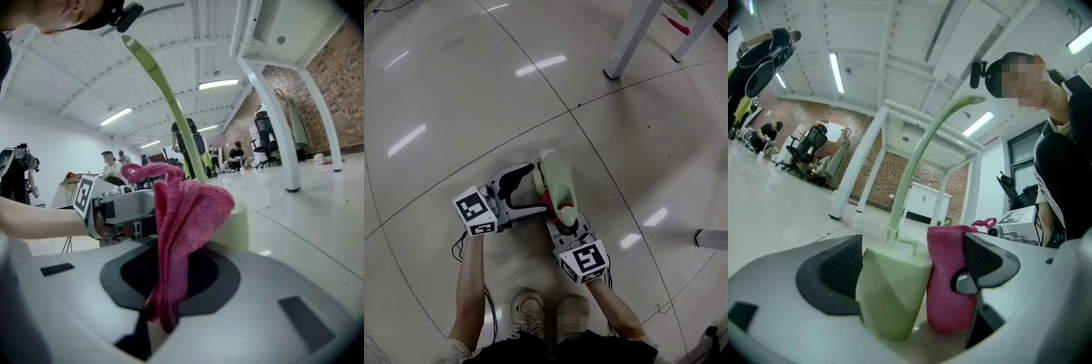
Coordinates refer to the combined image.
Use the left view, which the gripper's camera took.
How far is the pink cloth at (x=182, y=213) from where the picture was taken?
Options: 0.02 m | 0.07 m | 0.04 m | 0.01 m
0.07 m
What's the depth of the surface at (x=123, y=97) in this frame?
Options: 3.79 m | 0.93 m | 1.49 m | 2.37 m
2.37 m
How far away does the surface at (x=158, y=91) sit from the point where this was shot?
Options: 2.62 m | 1.34 m
2.62 m
depth from camera for the surface at (x=259, y=166)
Options: 1.32 m | 2.21 m
2.21 m
